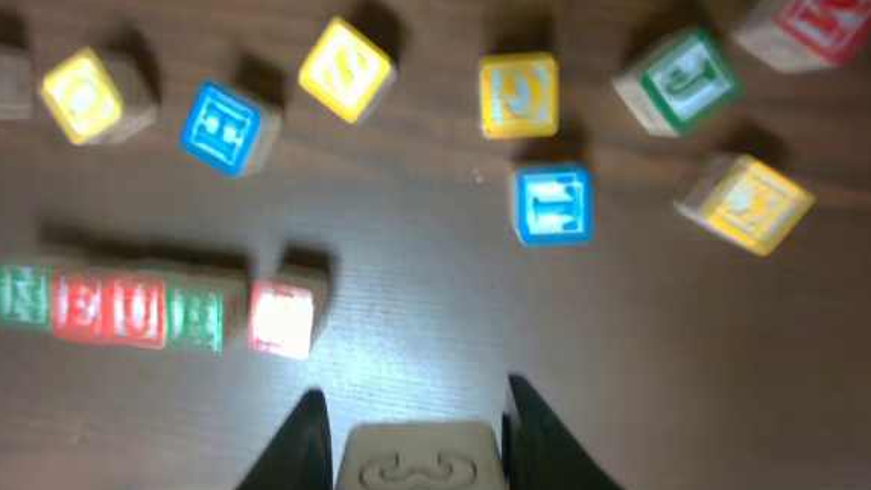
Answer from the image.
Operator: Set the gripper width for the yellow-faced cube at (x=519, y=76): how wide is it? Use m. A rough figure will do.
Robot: My estimate is 0.03 m.
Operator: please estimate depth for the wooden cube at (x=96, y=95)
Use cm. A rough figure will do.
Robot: I'd estimate 22 cm.
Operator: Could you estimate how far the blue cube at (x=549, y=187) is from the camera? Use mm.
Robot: It's about 210 mm away.
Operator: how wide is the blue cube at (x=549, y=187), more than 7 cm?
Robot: no
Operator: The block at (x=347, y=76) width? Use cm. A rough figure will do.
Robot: roughly 3 cm
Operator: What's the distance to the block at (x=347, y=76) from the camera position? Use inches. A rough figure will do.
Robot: Maybe 8 in.
